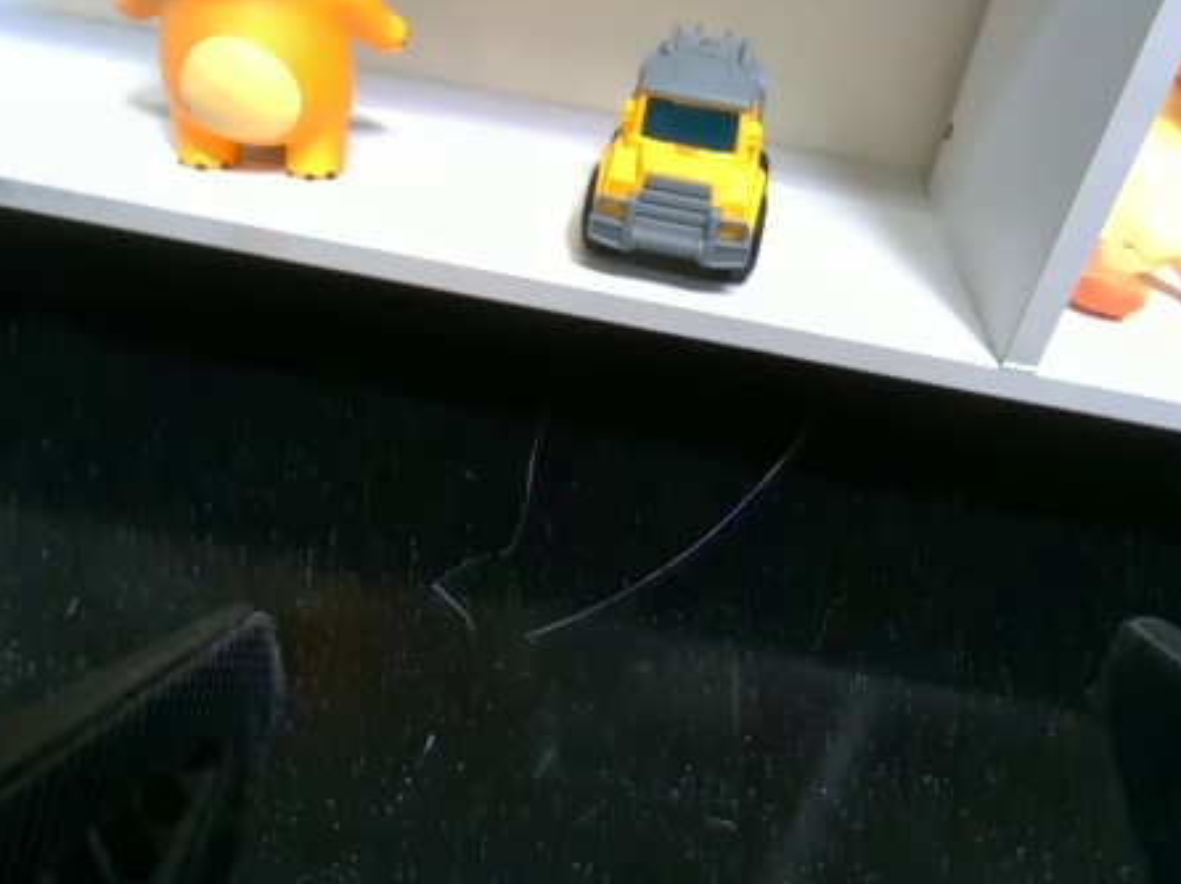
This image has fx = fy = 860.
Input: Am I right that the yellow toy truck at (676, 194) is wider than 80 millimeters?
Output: no
